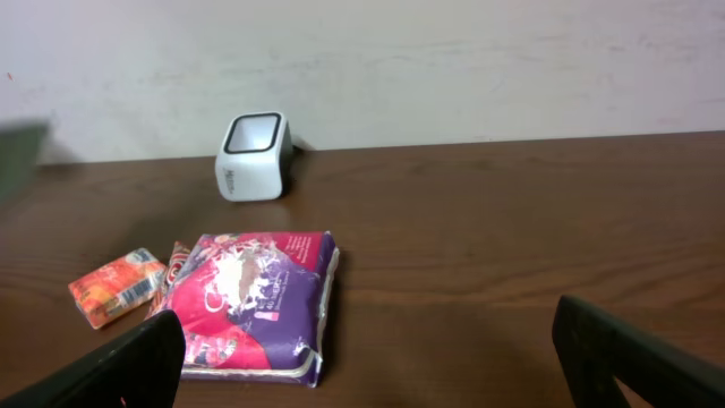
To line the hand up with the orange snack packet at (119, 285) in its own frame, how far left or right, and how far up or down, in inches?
Left 8.6 in, down 5.2 in
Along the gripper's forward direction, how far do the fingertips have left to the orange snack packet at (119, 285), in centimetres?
19.5 cm
